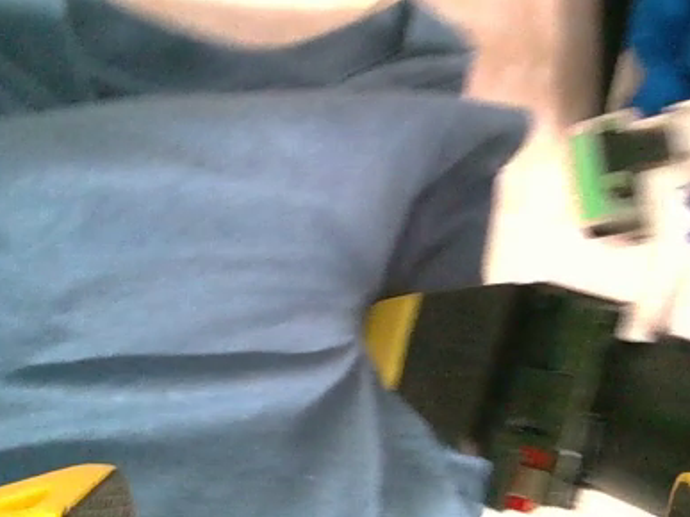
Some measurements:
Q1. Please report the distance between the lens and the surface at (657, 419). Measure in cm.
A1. The camera is 19.6 cm from the surface at (657, 419).

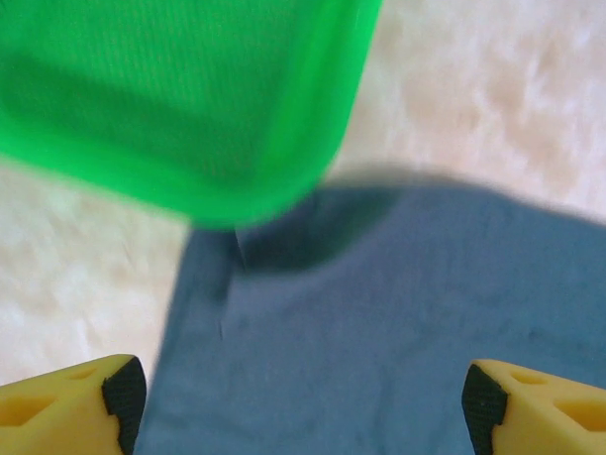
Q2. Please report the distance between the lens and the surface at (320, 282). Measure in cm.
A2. The camera is 28.0 cm from the surface at (320, 282).

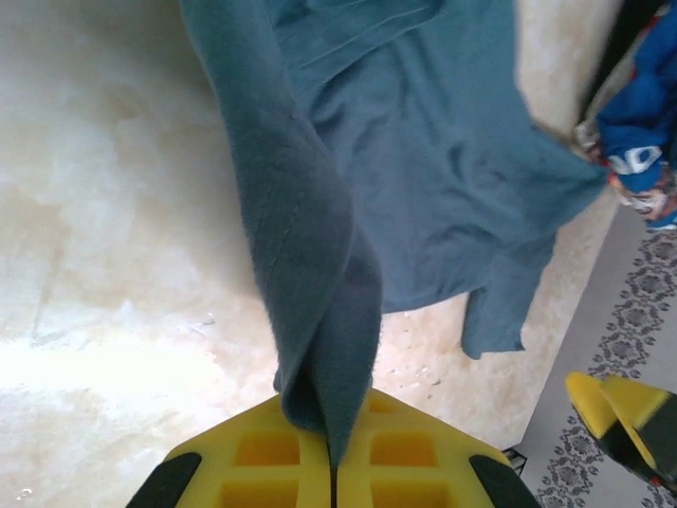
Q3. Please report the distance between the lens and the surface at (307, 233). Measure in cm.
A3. The camera is 8.1 cm from the surface at (307, 233).

